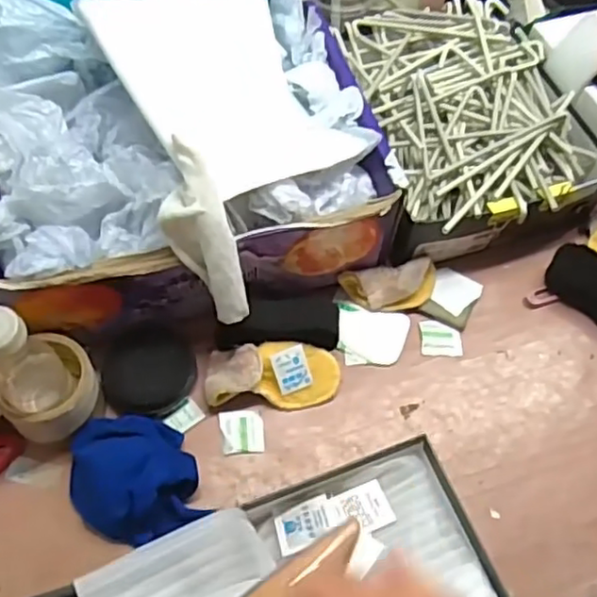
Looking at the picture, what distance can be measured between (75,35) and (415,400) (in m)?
0.513

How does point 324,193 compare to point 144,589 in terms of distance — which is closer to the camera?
point 144,589

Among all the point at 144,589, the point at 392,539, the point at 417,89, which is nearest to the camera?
the point at 144,589

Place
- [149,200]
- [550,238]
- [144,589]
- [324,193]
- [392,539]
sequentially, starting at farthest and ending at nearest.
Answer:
1. [550,238]
2. [324,193]
3. [149,200]
4. [392,539]
5. [144,589]

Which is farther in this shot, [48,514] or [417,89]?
[417,89]

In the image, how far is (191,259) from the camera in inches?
23.31

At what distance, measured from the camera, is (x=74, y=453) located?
617mm

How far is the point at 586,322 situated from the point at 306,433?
13.61 inches

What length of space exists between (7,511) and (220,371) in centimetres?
23.7

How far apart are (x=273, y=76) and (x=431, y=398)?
37.8 centimetres

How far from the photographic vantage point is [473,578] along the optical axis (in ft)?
1.656

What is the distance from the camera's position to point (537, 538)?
604mm

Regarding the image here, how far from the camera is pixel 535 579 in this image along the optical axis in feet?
1.921

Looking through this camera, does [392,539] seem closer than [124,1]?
Yes

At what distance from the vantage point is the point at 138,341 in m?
0.669

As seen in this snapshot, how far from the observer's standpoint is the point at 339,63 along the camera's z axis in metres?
0.719

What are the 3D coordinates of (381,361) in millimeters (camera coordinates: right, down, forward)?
(89, 68, 695)

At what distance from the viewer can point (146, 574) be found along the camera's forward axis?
0.466m

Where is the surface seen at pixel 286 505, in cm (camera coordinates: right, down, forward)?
(-1.1, 17.9, 56.0)

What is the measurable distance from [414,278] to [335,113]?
19.3 centimetres

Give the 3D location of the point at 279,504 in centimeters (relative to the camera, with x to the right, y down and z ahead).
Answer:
(-1.6, 17.9, 56.1)

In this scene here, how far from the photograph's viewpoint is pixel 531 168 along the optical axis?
28.46 inches

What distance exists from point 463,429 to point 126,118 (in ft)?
1.511
